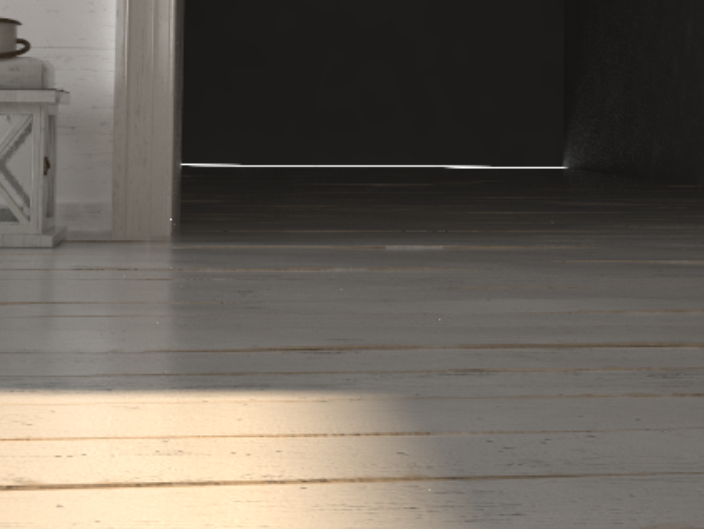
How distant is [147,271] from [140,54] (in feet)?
2.93

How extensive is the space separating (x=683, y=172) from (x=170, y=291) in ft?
16.1

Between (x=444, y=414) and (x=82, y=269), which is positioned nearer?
(x=444, y=414)

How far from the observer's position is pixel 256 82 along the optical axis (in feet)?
30.8

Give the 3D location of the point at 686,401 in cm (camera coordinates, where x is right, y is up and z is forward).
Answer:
(32, -13, 141)

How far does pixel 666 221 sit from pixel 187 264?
182 centimetres

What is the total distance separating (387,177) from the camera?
7321 mm

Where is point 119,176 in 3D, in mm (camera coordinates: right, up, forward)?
(-524, 202, 3376)

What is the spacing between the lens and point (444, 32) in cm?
943

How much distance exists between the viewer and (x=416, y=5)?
9401 millimetres

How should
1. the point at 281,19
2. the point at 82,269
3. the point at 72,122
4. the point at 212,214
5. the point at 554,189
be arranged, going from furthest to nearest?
the point at 281,19 → the point at 554,189 → the point at 212,214 → the point at 72,122 → the point at 82,269

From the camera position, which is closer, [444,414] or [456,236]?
[444,414]

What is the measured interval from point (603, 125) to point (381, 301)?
6449 millimetres

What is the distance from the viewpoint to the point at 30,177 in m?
3.12

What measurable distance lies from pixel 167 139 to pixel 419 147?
6.16m

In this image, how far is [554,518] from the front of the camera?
3.28ft

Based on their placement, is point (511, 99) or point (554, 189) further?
point (511, 99)

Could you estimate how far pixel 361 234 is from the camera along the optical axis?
11.6ft

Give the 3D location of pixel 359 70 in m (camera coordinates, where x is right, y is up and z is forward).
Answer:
(0.05, 1.24, 9.42)

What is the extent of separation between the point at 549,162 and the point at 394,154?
1.02 metres

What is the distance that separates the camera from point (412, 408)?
4.50ft

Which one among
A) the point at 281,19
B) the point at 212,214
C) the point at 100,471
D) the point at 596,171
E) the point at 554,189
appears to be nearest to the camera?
the point at 100,471

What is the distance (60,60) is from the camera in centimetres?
339
